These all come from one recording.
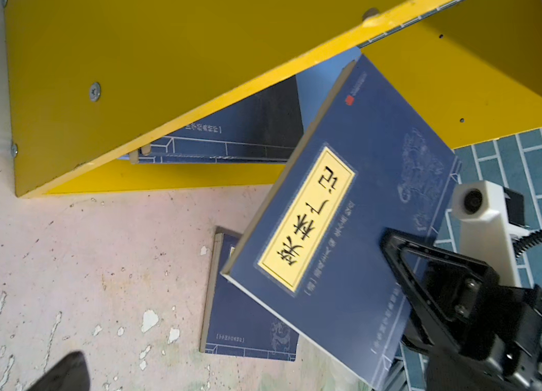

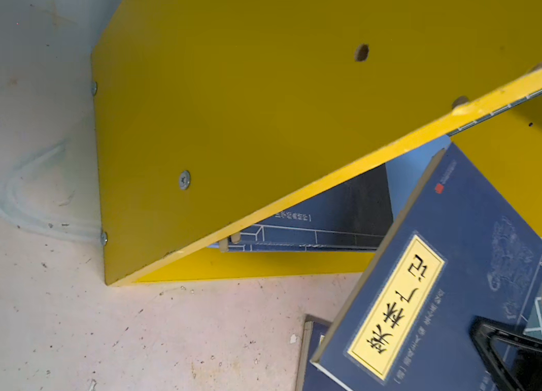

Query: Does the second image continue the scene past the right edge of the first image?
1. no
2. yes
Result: 1. no
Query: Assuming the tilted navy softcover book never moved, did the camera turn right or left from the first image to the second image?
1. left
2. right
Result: 1. left
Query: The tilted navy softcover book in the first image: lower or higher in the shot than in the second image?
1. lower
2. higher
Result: 2. higher
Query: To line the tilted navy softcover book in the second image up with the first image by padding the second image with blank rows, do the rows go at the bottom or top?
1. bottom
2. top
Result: 1. bottom
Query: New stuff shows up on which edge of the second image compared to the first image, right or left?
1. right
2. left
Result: 2. left
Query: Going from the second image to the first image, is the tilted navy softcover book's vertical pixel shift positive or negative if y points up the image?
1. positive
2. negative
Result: 1. positive
